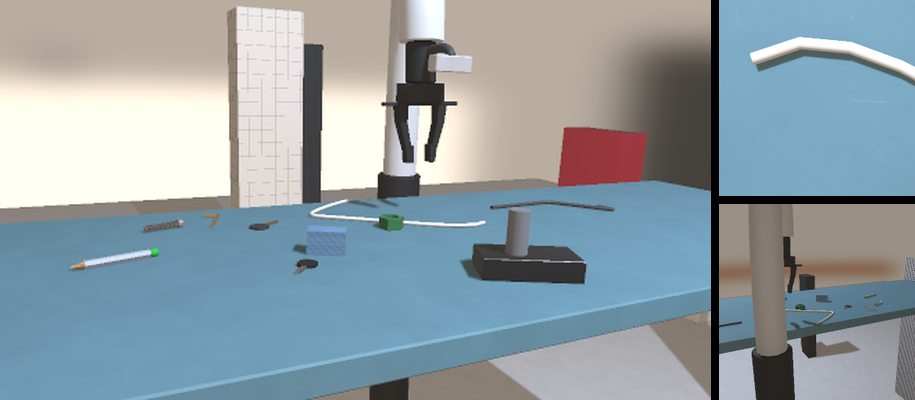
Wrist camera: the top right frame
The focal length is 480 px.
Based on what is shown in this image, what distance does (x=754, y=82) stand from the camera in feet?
0.752

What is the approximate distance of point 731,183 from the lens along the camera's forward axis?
0.754ft

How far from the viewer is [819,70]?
0.737 feet

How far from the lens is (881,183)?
0.718 ft
